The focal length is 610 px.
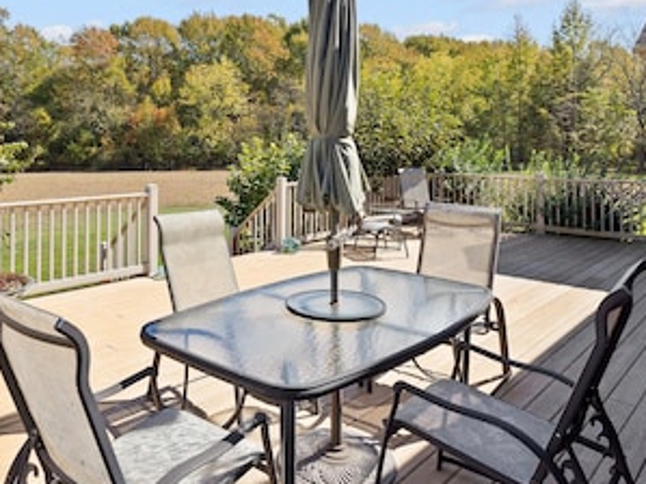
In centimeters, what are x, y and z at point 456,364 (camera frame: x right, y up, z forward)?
(68, -62, 346)

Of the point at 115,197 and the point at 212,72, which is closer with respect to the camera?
the point at 115,197

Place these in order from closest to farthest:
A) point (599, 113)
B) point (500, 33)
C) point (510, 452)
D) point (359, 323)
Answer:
point (510, 452) → point (359, 323) → point (599, 113) → point (500, 33)

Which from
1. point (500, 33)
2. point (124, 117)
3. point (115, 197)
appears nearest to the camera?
point (115, 197)

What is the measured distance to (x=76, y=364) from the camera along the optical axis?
163 centimetres

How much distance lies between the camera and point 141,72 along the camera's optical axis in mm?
27874

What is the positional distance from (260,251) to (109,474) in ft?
21.3

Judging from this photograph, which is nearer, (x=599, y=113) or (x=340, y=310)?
(x=340, y=310)

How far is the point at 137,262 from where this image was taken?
6.40 m

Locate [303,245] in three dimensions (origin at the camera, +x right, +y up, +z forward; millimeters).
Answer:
(-323, 0, 8554)

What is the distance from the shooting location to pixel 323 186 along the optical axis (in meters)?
3.25

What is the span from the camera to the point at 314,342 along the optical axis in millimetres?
2542

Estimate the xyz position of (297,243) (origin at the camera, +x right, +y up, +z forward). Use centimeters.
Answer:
(-39, 3, 807)

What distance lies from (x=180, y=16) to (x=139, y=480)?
3143cm

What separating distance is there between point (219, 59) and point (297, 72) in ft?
12.8

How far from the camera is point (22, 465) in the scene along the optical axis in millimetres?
1940

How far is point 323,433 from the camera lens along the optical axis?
10.6ft

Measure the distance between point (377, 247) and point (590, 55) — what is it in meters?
13.5

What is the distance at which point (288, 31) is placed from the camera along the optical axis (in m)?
30.1

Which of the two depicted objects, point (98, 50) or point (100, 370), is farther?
point (98, 50)

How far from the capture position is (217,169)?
26.1 meters

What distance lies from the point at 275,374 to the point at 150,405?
1.56m

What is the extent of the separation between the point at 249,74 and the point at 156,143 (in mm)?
6200
